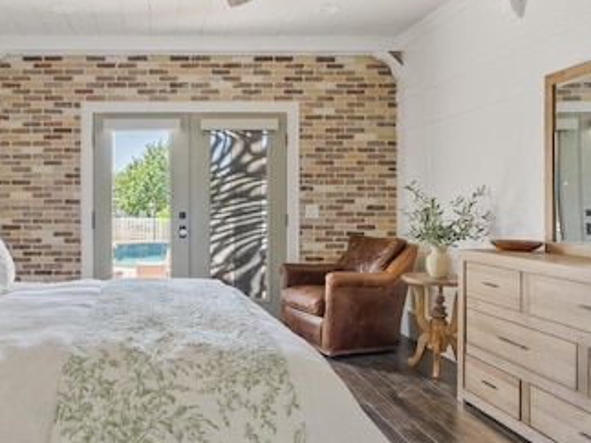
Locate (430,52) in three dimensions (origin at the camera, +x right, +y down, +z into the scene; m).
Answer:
(1.04, -1.35, 4.85)

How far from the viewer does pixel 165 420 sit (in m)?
1.38

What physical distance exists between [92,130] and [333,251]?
2.41 metres

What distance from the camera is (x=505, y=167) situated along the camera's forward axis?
12.9 feet

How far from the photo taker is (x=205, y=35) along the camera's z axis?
4933 mm

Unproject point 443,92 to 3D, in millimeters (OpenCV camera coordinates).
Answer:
(1099, -987, 4676)

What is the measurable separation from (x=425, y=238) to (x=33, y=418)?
3.26 metres

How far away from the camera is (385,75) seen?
17.8 ft

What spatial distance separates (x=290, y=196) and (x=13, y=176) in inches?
96.5

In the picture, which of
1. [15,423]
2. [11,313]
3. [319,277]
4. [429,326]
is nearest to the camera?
[15,423]

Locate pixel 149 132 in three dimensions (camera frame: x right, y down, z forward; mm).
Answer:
(-1317, -795, 5042)

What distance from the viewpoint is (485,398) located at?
3261 millimetres

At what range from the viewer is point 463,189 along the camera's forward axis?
443cm

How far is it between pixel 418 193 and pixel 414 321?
1.07 m

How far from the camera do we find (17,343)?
152 cm

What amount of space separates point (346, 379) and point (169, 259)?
207cm

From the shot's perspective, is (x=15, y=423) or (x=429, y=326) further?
(x=429, y=326)

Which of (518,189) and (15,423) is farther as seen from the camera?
(518,189)

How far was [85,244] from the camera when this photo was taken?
16.0ft

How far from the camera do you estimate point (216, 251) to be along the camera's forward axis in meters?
5.16

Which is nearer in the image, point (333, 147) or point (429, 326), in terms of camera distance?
point (429, 326)

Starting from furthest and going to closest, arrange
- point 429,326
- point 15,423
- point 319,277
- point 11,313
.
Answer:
point 319,277, point 429,326, point 11,313, point 15,423

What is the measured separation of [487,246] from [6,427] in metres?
3.43
